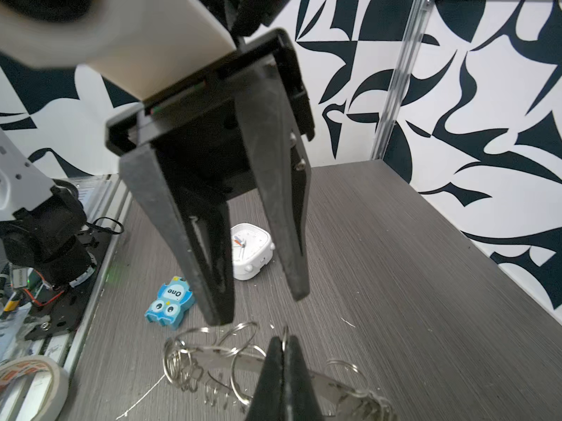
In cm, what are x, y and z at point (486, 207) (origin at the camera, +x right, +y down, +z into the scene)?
(43.5, -0.6, 49.1)

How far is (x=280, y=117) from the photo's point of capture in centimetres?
9.5

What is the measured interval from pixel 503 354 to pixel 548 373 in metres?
0.051

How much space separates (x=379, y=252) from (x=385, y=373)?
8.12 inches

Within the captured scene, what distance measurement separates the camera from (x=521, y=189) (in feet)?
1.413

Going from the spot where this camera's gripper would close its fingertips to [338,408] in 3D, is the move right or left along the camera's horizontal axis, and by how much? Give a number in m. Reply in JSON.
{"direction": "right", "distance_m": 0.045}

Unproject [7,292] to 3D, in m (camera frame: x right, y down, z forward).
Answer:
(-0.423, 0.119, 0.369)

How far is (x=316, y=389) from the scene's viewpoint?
0.064 m

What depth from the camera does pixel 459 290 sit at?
1.328ft

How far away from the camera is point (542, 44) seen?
0.384 m

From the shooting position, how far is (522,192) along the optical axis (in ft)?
1.405

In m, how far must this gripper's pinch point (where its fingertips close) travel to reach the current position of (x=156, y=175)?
0.084

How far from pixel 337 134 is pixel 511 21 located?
405 mm

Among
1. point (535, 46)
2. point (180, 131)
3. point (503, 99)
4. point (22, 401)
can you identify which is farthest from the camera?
point (503, 99)

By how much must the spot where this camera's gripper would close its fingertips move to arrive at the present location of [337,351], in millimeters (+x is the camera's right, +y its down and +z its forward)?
(79, 134, 234)

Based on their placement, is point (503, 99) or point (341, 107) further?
point (341, 107)

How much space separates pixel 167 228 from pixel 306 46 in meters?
0.618

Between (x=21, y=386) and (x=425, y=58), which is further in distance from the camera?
(x=425, y=58)

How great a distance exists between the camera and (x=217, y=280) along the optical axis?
0.108 metres

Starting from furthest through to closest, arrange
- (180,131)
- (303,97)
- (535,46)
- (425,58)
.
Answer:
1. (425,58)
2. (535,46)
3. (303,97)
4. (180,131)

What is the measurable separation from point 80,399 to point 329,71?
2.440 feet

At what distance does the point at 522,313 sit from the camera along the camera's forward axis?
37.7 centimetres

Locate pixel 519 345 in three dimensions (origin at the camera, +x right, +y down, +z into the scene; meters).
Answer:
(0.353, 0.186, 0.340)

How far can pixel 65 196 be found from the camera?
1.064 feet

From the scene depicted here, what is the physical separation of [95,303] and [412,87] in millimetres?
835

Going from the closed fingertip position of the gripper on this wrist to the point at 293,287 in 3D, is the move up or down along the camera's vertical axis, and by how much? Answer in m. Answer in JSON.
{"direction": "up", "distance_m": 0.024}

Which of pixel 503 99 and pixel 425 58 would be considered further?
pixel 425 58
